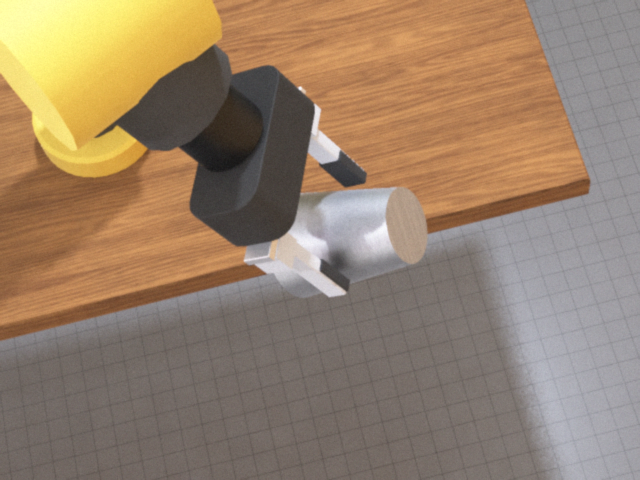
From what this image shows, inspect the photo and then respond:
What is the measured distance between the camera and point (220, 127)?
2.454 ft

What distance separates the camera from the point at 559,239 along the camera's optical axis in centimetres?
218.6

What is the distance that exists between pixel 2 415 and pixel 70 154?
0.959m

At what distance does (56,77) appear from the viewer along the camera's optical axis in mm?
658

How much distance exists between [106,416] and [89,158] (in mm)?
915

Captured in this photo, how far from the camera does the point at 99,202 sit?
130.9 cm

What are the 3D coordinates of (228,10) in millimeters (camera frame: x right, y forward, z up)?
(-92, 1391, 230)

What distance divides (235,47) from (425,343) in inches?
34.37

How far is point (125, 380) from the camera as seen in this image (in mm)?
2154

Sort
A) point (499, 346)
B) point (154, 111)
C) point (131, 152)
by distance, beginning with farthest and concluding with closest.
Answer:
1. point (499, 346)
2. point (131, 152)
3. point (154, 111)

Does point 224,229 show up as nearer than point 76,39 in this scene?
No

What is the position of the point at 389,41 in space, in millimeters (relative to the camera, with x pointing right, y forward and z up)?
(68, 1356, 194)

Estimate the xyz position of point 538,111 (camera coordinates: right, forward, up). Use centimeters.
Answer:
(20.6, 130.6, 12.1)

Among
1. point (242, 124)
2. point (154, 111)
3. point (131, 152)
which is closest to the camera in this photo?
point (154, 111)

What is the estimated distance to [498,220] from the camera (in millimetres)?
2211

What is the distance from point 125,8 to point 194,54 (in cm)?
5.4

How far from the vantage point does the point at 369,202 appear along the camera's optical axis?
0.837 m

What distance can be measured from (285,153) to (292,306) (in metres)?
1.407

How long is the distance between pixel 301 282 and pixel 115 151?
1.559ft

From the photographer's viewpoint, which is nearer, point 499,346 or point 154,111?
point 154,111

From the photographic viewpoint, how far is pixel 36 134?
1311 mm

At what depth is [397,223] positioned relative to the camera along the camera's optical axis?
2.744 ft

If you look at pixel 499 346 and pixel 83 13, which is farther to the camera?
pixel 499 346
